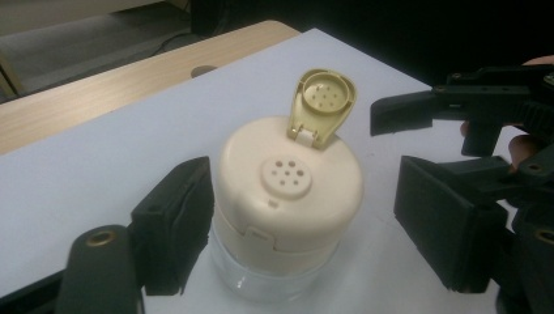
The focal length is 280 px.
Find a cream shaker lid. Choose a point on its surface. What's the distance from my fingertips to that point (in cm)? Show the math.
Where the fingertips would meet: pixel (301, 176), depth ~ 11.4 cm
Cream shaker lid: pixel (288, 190), depth ~ 12.8 cm
Ahead = object depth - fingertip depth = 12.8 - 11.4 = 1.4 cm
Right of the fingertips ~ -0.5 cm
Down from the fingertips ~ 0.7 cm
Total distance = sqrt(ahead**2 + right**2 + down**2) = sqrt(1.4**2 + (-0.5)**2 + 0.7**2) = 1.6 cm
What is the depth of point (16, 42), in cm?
135.8
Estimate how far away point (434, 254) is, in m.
0.083
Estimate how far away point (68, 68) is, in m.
1.313
